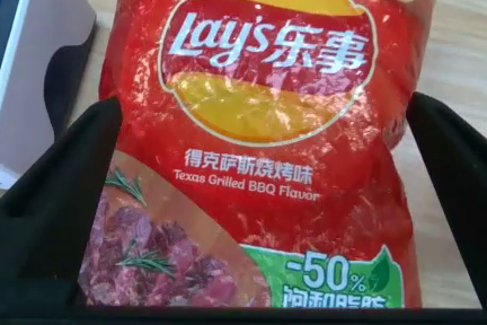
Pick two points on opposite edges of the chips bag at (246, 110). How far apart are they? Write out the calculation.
Real span ≈ 12.3 cm
Edges: (101, 96), (403, 126)
Span in pixels = √((403 - 101)² + (126 - 96)²) = 303 px
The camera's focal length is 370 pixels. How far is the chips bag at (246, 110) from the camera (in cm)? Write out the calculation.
Distance = focal length × real span / span in pixels = 370 × 12.3 / 303 = 15.0 cm
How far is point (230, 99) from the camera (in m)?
0.14
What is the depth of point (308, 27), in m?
0.15
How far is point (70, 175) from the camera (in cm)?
8.8
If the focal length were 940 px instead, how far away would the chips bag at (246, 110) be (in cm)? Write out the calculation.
Distance = focal length × real span / span in pixels = 940 × 12.3 / 303 = 38.2 cm
